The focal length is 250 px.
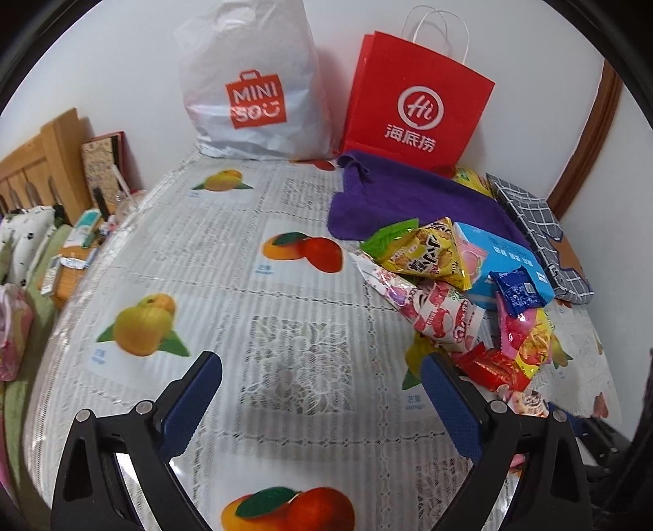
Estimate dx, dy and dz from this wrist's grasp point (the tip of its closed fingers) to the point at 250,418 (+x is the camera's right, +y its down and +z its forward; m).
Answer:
(-0.047, 0.053, 0.011)

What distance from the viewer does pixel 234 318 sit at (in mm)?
191

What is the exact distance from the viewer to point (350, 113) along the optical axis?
1.232 feet

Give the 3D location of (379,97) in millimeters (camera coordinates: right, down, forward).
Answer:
(96, -315, 329)

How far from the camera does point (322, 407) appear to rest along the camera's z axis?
0.513 feet

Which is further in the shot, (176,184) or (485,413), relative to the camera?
(176,184)

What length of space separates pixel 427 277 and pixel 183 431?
206 millimetres

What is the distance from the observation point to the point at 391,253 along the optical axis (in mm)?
203

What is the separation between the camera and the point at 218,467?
115 mm

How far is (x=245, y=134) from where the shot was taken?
1.131 ft

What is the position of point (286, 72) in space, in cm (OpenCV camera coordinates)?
(-5.2, -30.5, 26.4)

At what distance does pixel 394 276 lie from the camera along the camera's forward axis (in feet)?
0.715

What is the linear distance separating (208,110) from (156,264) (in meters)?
0.285

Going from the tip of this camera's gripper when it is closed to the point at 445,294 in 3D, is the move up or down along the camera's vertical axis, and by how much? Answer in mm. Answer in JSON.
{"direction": "up", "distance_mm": 25}

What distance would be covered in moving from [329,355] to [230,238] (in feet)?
0.519

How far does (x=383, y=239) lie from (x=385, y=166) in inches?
10.20

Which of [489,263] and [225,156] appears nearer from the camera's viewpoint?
[489,263]

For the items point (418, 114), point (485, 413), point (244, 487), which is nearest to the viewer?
point (485, 413)

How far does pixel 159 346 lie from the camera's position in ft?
0.513

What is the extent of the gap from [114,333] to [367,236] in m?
0.273

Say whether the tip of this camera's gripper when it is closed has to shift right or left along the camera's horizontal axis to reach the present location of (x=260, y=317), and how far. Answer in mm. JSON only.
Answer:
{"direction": "left", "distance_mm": 50}

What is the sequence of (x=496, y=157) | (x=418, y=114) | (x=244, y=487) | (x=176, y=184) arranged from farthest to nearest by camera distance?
(x=496, y=157), (x=418, y=114), (x=176, y=184), (x=244, y=487)

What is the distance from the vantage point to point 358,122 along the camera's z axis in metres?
0.373

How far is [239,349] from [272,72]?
0.365 meters

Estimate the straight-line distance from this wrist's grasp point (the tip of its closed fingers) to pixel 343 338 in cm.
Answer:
7.1

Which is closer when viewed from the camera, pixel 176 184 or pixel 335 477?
pixel 335 477

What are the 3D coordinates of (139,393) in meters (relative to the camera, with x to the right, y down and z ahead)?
(-0.128, 0.077, 0.129)
